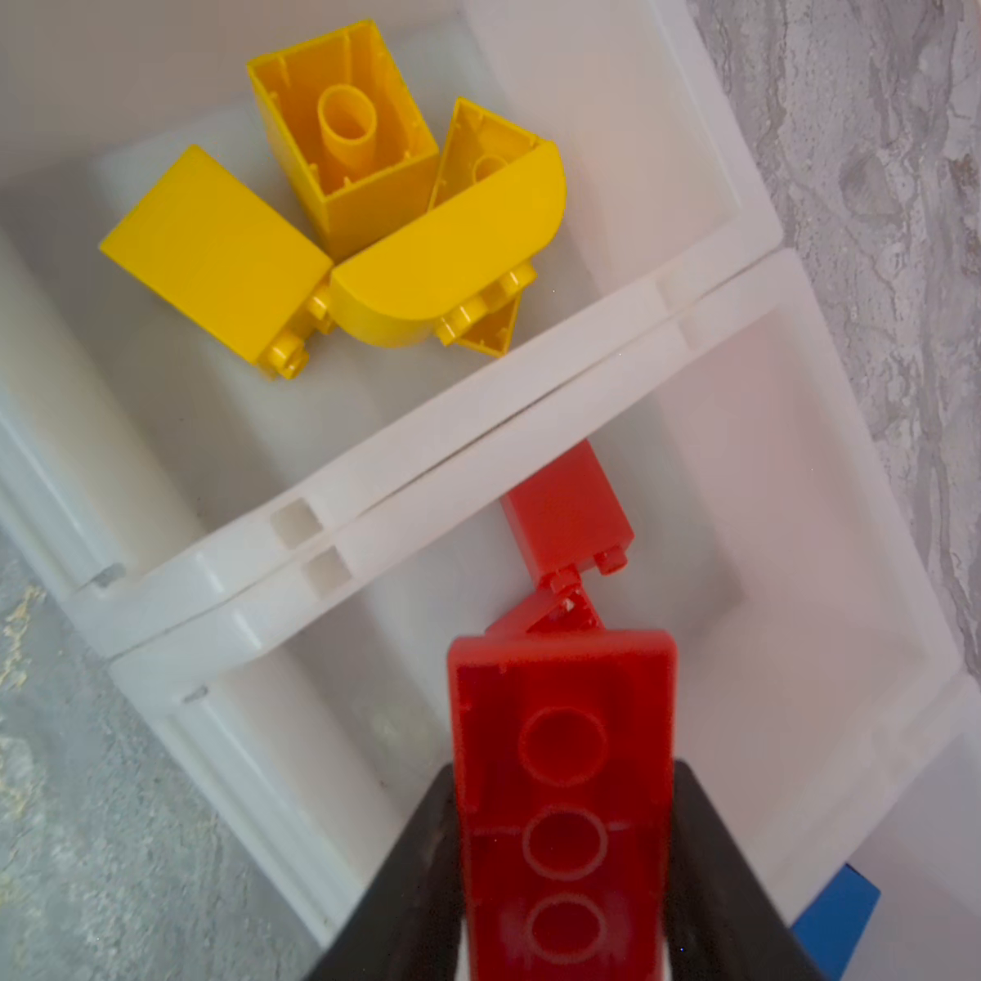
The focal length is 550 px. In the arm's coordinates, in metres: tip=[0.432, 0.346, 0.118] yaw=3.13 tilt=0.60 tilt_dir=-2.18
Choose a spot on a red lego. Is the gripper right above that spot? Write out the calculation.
Red lego: pixel (560, 700)
Spot straight below the gripper: (555, 792)
Gap right in the picture ≈ -0.006 m
Gap up in the picture ≈ 0.022 m
Picture right, in the arm's axes = (cos(yaw), sin(yaw)) = (cos(3.13), sin(3.13)) = (-1.000, 0.012)
Picture up, in the arm's axes = (-sin(yaw), cos(yaw)) = (-0.012, -1.000)
Move = gap right * picture right + gap up * picture up = -0.006 * (-1.000, 0.012) + 0.022 * (-0.012, -1.000) = (0.006, -0.022) m
New position = tip + move = (0.432, 0.346) + (0.006, -0.022) = (0.438, 0.324) m
Distance to move = sqrt(0.006^2 + (-0.022)^2) = 0.023 m
Lined up (within 0.02 m)? 0.023 >= 0.02, so no
